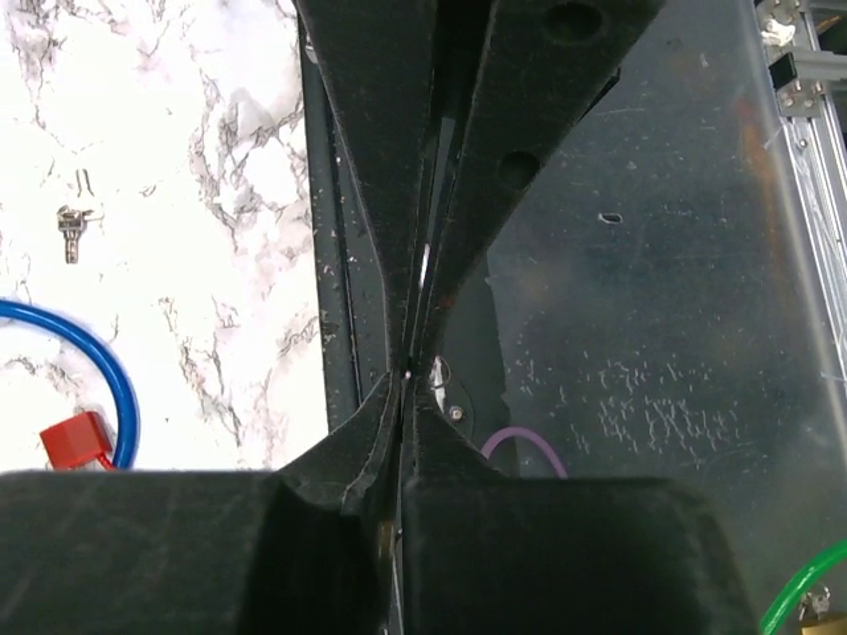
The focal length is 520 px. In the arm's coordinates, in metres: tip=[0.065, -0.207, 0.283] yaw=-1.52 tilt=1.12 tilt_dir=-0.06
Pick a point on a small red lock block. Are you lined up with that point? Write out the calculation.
Small red lock block: at (74, 442)
Spot straight below the gripper: (340, 424)
Error right in the picture ≈ -0.176 m
Error up in the picture ≈ -0.015 m
Picture right, in the arm's axes = (cos(yaw), sin(yaw)) = (cos(-1.52), sin(-1.52)) = (0.051, -0.999)
Picture up, in the arm's axes = (-sin(yaw), cos(yaw)) = (0.999, 0.051)
Move = error right × picture right + error up × picture up = -0.176 × (0.051, -0.999) + (-0.015) × (0.999, 0.051) = (-0.024, 0.175) m
Goal = tip + move = (0.065, -0.207) + (-0.024, 0.175) = (0.041, -0.032) m
Length of the move = √((-0.024)² + 0.175²) = 0.177 m
Lined up (within 0.02 m)? 0.177 ≥ 0.02, so no
